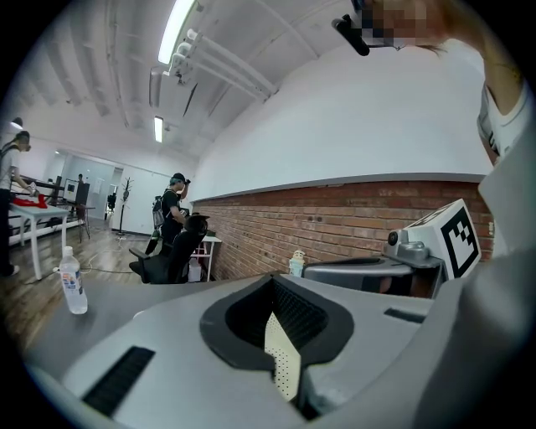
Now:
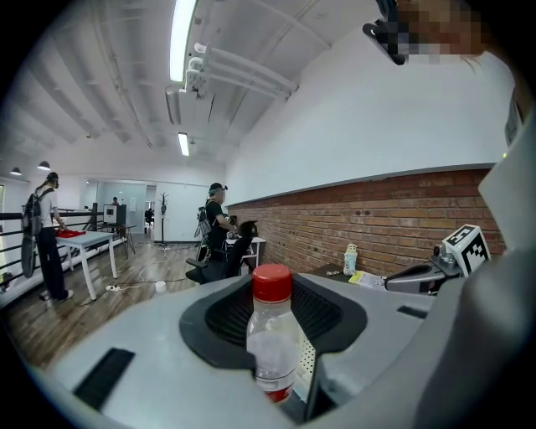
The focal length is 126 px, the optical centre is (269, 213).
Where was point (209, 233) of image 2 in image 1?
[162, 225]
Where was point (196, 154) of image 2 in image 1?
[170, 143]
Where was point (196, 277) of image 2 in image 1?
[138, 269]
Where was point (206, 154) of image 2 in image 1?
[180, 144]
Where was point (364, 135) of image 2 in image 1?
[326, 138]
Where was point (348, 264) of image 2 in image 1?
[293, 272]
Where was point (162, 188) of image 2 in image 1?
[129, 173]
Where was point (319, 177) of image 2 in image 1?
[276, 177]
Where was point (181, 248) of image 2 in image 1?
[137, 240]
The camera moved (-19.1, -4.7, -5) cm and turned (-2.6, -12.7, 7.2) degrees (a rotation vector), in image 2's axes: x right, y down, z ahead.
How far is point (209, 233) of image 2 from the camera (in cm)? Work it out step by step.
In image 1: (162, 225)
Lens distortion: too large to triangulate
Depth by eye ≈ 178.4 cm
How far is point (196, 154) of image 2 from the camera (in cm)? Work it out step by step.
In image 1: (170, 143)
Lens distortion: too large to triangulate
Depth by eye ≈ 394.0 cm
